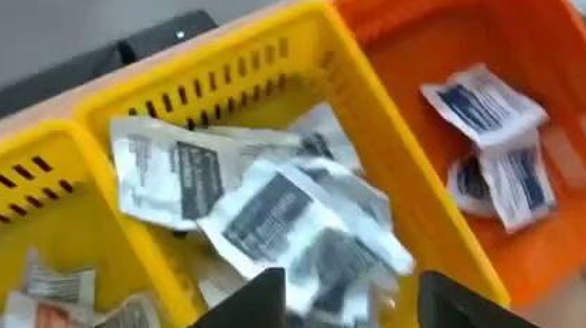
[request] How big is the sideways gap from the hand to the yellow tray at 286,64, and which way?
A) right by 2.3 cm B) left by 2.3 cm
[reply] B
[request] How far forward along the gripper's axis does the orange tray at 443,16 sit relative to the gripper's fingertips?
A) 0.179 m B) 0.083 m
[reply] A
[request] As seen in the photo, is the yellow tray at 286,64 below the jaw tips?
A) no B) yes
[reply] A
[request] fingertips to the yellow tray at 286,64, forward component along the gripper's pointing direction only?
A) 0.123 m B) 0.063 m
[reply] A
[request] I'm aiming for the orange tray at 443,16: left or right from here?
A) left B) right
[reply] B
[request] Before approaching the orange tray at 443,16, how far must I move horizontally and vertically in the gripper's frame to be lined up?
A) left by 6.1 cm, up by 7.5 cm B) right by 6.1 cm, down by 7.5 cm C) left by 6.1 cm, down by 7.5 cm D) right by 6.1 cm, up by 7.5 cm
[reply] D
